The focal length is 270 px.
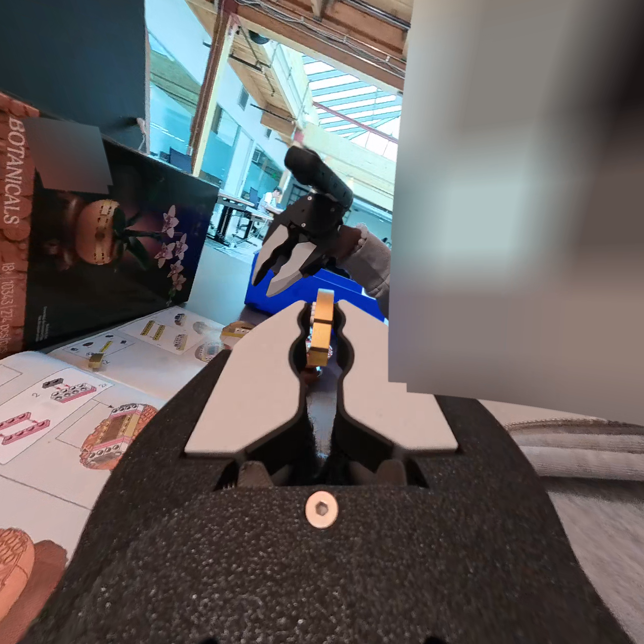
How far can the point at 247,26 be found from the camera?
12.335ft

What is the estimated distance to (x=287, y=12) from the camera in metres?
3.440

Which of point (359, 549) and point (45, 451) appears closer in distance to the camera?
point (359, 549)

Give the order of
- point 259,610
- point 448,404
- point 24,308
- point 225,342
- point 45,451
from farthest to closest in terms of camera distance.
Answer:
point 225,342 > point 24,308 > point 45,451 > point 448,404 > point 259,610

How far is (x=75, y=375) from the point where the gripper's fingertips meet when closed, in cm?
22.3

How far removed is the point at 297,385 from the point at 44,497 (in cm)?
18.3

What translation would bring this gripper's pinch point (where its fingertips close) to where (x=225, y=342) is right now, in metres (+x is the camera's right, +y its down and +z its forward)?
(-0.139, 0.038, 0.243)

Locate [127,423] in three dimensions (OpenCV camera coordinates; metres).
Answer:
(-0.149, 0.078, 0.206)

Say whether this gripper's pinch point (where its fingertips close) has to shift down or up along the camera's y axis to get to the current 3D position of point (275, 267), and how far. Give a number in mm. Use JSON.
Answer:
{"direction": "up", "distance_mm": 70}

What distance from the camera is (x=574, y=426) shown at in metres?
0.192

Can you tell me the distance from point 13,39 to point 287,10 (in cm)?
491.2

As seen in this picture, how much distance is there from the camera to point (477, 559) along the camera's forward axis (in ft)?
0.142

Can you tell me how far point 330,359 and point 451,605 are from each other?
0.441m

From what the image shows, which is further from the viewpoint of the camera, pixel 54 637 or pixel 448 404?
pixel 448 404

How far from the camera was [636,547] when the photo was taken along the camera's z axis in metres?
0.130

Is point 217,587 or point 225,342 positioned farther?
point 225,342

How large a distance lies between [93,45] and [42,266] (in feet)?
0.965

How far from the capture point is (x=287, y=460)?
0.075 metres

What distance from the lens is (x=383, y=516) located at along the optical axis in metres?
0.049

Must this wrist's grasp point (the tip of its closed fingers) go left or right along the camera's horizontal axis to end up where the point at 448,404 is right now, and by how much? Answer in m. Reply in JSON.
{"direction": "right", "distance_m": 0.035}

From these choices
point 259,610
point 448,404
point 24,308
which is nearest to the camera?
point 259,610

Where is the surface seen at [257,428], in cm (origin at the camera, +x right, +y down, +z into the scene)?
(-1.7, 2.7, 6.9)

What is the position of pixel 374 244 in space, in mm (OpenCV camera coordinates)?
(79, -118, 408)

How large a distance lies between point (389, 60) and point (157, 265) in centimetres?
475.8

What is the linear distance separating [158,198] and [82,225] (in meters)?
0.089

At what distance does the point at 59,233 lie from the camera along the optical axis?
0.217 m

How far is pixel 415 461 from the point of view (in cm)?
6.2
